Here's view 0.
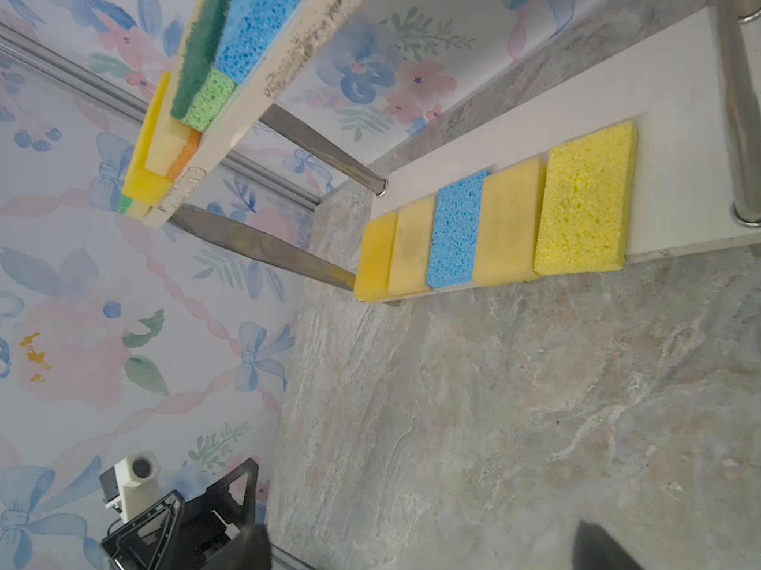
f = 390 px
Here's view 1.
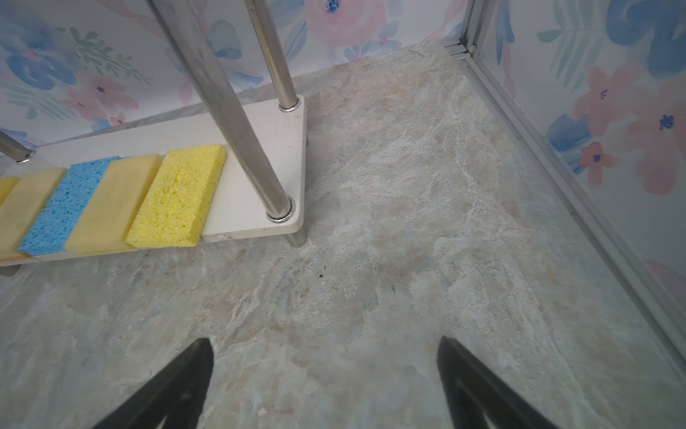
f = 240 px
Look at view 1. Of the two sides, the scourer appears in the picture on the left.
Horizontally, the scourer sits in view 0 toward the right.
